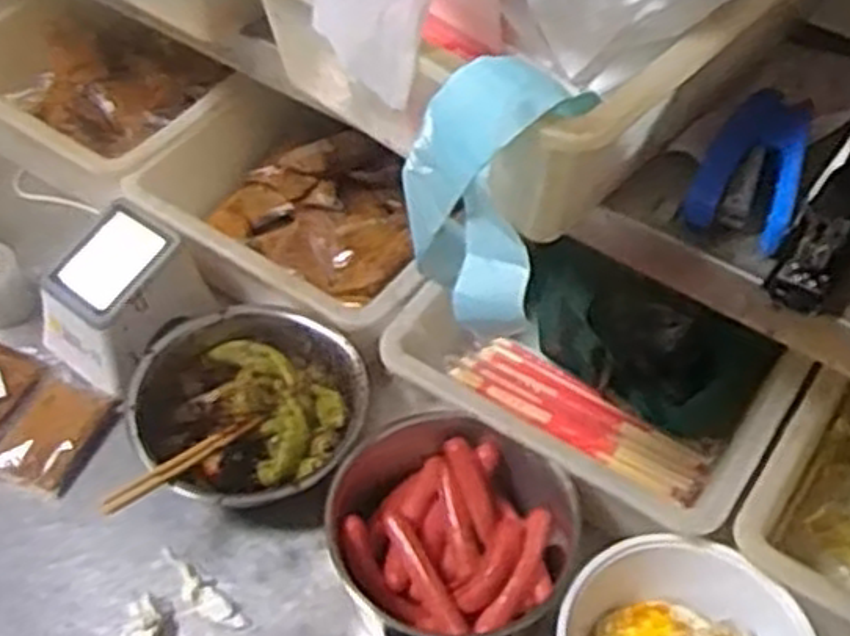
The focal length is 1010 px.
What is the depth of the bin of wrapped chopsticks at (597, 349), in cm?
80.1
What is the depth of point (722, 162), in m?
0.583
